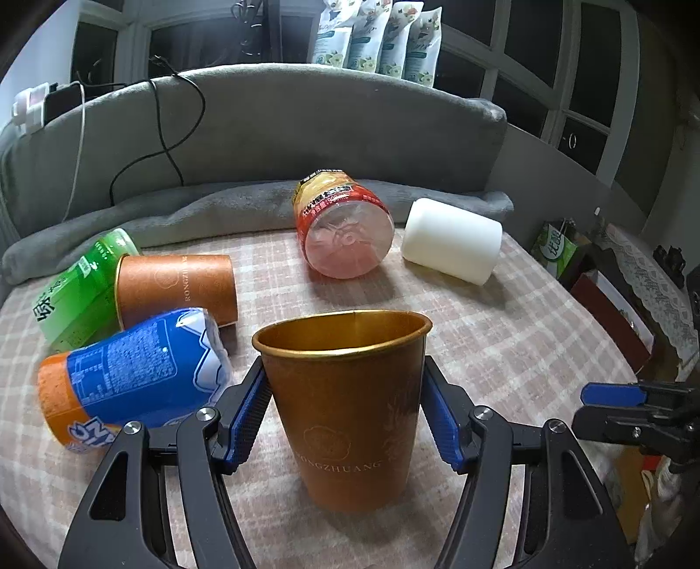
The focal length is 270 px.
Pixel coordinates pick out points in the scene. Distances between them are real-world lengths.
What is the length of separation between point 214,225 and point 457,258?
0.25 m

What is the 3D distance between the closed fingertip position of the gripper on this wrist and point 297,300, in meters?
0.10

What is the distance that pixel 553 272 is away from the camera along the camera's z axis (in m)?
0.53

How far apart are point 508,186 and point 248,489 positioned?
0.57 m

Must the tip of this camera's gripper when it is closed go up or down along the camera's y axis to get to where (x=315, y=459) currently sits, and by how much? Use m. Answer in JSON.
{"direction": "down", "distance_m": 0.026}

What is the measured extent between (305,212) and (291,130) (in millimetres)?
135

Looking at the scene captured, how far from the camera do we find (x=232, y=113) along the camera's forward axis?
0.23 meters

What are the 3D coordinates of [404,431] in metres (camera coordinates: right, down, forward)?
(0.021, 0.051, 0.087)

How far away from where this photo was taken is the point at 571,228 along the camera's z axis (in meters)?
0.55

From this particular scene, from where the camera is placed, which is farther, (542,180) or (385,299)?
(542,180)

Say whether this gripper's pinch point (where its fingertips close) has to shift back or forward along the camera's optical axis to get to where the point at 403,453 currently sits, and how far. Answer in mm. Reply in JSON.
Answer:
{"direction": "back", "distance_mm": 40}

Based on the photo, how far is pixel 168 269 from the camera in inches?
5.68

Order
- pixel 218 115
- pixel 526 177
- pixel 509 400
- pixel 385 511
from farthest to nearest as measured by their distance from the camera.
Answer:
pixel 526 177, pixel 218 115, pixel 509 400, pixel 385 511

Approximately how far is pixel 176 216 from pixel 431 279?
11.00 inches

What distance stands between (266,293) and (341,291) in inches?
2.58

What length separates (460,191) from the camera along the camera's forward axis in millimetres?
398

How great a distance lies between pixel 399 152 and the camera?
1.064 ft

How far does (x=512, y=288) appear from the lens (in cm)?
27.6

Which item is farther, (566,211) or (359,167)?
(566,211)

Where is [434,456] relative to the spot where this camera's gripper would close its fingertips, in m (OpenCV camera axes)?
(0.054, 0.065, 0.004)

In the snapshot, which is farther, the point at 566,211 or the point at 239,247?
the point at 566,211

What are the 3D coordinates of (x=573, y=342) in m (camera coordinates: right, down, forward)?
(0.254, 0.057, 0.217)

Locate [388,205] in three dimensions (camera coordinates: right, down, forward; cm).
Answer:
(5.1, -10.3, 30.6)

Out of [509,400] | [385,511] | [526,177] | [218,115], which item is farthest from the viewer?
[526,177]

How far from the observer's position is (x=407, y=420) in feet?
0.28

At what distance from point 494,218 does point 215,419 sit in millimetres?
429

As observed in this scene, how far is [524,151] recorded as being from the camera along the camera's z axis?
14.67 inches
